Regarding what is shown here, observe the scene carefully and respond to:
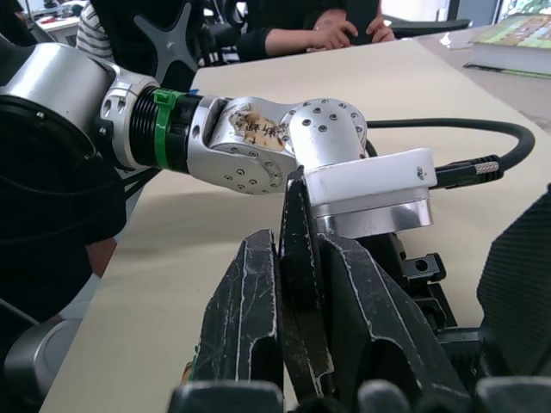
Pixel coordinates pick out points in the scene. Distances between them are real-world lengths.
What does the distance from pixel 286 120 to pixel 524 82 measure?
36.6 cm

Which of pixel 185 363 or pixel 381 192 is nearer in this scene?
pixel 381 192

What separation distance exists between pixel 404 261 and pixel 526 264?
77 millimetres

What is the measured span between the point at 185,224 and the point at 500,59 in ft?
1.467

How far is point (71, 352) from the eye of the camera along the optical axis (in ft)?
0.644

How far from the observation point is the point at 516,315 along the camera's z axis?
8.3 cm

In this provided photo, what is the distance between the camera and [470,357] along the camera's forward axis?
0.386 ft

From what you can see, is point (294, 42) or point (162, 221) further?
point (294, 42)

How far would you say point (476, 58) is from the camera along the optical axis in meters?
0.459

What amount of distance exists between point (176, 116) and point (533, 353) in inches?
8.40

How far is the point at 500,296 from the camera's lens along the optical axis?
89 millimetres

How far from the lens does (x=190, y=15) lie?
122.8cm

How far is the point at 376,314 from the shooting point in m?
0.062

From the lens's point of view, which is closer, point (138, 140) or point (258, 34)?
point (138, 140)

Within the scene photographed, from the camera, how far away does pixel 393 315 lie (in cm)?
6.3

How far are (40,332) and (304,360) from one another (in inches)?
14.40

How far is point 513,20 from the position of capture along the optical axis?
0.492 metres

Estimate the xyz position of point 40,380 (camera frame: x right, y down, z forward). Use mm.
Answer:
(-223, 163, 312)

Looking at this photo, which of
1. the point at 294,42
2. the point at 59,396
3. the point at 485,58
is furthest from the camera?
the point at 294,42

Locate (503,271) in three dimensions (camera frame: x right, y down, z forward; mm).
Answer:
(58, 17, 87)

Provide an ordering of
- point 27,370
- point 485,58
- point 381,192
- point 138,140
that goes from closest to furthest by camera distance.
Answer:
point 381,192 < point 138,140 < point 27,370 < point 485,58

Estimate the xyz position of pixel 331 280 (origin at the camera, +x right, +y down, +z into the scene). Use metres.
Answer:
(0.012, 0.018, 0.082)

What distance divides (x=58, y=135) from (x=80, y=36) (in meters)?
1.251
